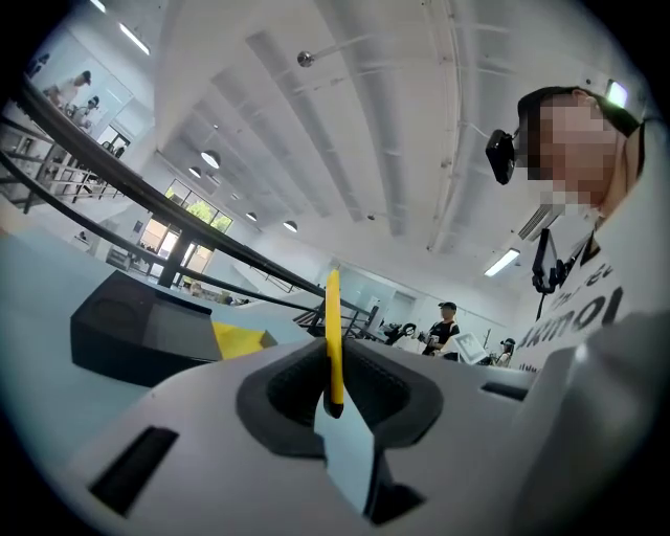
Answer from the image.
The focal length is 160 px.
- Locate any strip with one point.
= (333, 340)
- Is the surface at (320, 227) in excess of 10 m from the lens?
= No.
- Work out how far the surface at (361, 187) is from the camera's viewpoint. Report lengths in m.
= 3.87
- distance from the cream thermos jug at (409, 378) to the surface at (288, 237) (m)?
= Not in view.
